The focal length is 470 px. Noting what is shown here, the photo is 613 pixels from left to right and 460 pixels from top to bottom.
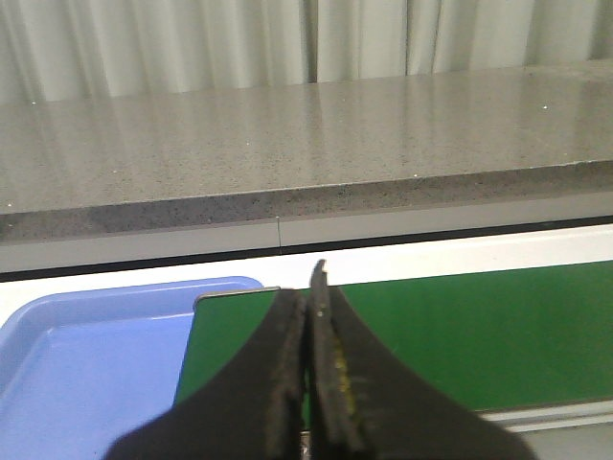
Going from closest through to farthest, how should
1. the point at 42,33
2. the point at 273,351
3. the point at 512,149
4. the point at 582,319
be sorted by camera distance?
the point at 273,351, the point at 582,319, the point at 512,149, the point at 42,33

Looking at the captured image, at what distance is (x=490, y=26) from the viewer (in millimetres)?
1128

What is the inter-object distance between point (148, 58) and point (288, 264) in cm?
72.8

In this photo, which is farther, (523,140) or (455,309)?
(523,140)

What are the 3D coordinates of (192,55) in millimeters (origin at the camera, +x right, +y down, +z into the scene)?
(-265, -353, 1085)

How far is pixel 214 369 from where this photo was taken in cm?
35.5

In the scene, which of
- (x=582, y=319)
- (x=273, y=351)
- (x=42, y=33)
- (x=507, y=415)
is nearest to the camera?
(x=273, y=351)

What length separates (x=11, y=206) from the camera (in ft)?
1.883

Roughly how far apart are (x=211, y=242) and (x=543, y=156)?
1.477 feet

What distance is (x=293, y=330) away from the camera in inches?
3.76

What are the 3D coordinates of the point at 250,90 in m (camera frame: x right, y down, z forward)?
(-0.134, -0.278, 1.107)

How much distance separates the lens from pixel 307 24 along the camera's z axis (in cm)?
108.7

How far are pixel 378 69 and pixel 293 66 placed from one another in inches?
8.05

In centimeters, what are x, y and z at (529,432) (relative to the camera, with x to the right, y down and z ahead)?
(14.8, 15.0, 31.6)

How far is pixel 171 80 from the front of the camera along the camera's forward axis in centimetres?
110.0

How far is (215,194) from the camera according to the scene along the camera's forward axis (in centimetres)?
57.5

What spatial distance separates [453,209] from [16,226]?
53.9 cm

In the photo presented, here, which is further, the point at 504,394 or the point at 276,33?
the point at 276,33

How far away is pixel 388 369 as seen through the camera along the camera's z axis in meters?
0.078

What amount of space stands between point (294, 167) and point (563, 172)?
13.55 inches

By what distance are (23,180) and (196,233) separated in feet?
0.874

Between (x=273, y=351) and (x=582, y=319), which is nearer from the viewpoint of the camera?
(x=273, y=351)

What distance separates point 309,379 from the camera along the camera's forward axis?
0.317 feet
